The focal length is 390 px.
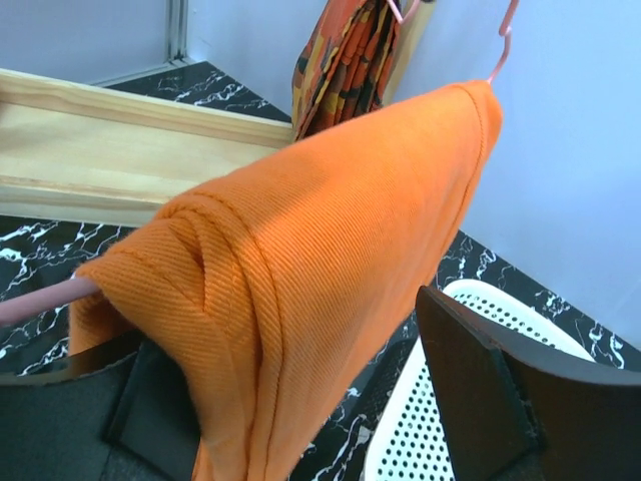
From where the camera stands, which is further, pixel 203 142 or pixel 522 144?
pixel 203 142

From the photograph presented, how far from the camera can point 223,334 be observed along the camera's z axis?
89mm

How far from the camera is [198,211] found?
9.5 cm

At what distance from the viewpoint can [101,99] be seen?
60.2 cm

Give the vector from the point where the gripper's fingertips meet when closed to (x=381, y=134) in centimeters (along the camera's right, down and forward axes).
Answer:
(2.6, -6.6, 1.9)

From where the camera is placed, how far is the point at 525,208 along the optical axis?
0.662 m

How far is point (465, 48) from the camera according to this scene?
1.914 ft

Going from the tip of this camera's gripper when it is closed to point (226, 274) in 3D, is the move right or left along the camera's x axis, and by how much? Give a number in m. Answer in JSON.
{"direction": "left", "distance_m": 0.021}

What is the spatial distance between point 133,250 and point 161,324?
18 mm

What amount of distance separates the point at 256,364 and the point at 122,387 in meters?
0.033

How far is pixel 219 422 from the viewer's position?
9.9cm

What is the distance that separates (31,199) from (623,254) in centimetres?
83.8

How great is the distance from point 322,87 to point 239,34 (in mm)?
452

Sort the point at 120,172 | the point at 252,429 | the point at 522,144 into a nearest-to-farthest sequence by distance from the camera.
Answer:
the point at 252,429 < the point at 120,172 < the point at 522,144

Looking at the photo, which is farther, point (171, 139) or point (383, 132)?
point (171, 139)

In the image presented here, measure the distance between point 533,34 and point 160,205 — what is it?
1.803 feet

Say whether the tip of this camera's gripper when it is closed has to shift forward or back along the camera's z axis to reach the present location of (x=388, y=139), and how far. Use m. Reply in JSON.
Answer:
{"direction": "forward", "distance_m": 0.019}

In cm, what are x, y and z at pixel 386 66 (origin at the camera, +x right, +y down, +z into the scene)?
(6.6, -19.1, 41.8)

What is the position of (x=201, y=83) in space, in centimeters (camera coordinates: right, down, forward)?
(-25.1, -33.0, 79.8)

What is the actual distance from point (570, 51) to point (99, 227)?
0.663 meters

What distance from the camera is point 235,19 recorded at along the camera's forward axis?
770mm

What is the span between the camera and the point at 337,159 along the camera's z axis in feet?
0.447

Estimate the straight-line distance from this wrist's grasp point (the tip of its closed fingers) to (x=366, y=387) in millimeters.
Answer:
361

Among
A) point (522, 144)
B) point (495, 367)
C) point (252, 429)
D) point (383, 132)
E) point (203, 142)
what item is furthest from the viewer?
point (203, 142)

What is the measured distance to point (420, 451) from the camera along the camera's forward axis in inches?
16.95

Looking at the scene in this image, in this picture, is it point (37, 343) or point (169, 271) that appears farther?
point (37, 343)

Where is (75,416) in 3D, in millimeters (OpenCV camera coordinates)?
(-39, 27, 61)
